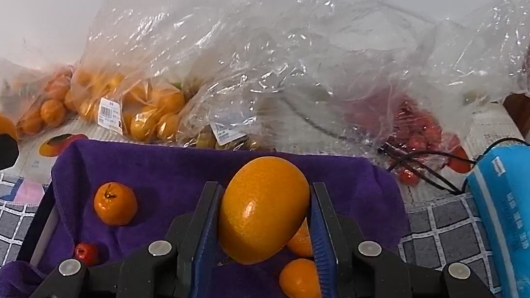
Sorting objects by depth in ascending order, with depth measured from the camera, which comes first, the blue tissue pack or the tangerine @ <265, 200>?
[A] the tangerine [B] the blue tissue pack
[A] the tangerine
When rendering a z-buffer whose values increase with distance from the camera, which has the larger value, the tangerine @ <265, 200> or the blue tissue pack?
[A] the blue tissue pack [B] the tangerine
[A] the blue tissue pack
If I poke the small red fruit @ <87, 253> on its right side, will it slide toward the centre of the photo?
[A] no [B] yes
[A] no
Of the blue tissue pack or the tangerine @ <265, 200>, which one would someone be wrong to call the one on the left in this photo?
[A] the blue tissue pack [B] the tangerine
[A] the blue tissue pack
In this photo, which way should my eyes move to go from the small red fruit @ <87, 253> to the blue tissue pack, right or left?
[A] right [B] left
[A] right
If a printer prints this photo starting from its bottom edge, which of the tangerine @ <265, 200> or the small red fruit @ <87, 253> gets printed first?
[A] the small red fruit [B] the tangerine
[A] the small red fruit
